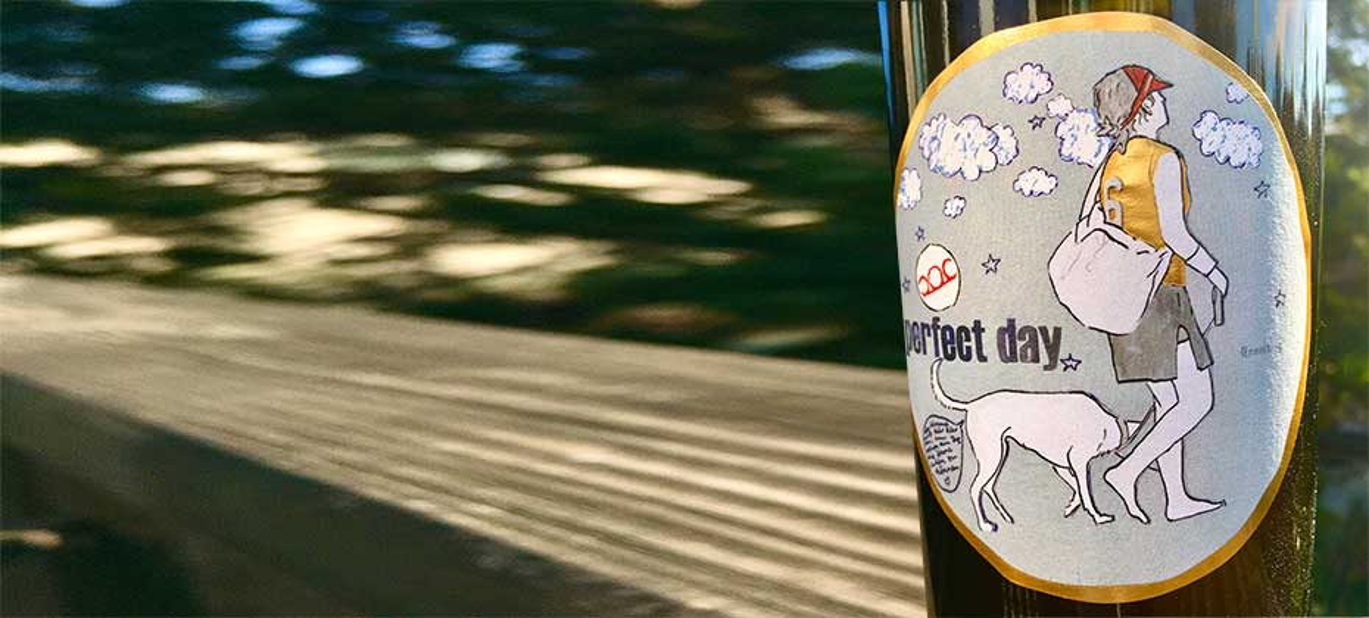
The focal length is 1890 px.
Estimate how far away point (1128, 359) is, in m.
0.320
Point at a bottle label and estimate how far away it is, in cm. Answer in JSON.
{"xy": [1103, 300], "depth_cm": 31.9}
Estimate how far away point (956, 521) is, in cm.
34.5
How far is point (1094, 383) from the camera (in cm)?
32.1
